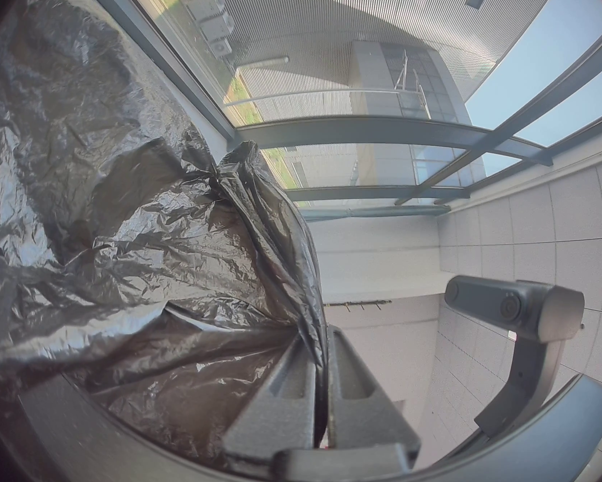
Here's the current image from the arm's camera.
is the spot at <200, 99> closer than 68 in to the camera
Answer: yep
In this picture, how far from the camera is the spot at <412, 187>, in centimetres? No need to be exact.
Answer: It's about 240 cm away.
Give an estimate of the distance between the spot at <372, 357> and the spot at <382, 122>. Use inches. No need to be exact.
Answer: I'd say 161 in.
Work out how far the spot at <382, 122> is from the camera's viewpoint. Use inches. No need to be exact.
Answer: Looks like 40 in.
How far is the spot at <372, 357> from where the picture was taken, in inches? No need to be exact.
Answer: About 134 in from the camera.
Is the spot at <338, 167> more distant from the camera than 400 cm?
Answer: nope
